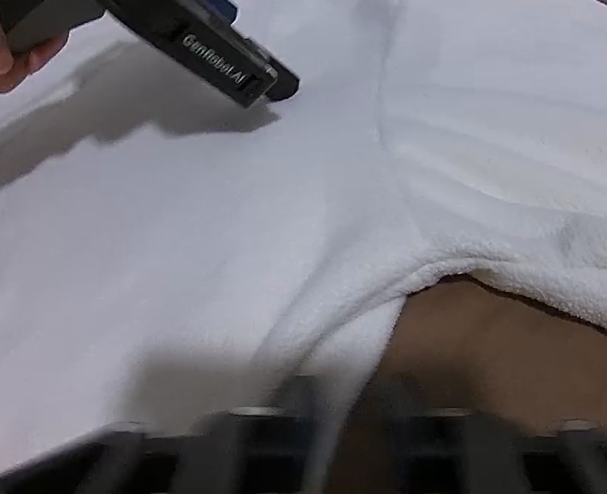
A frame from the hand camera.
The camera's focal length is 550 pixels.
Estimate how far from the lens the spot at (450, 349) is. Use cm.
Around 16.8 centimetres.
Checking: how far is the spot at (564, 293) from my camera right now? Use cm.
Looks like 16.0 centimetres.
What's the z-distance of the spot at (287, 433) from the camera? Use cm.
Maybe 9.7 centimetres.
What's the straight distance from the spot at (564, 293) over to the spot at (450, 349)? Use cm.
4.0 centimetres
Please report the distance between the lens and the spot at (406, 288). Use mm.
180 millimetres.
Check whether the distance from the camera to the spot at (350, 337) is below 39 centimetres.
Yes
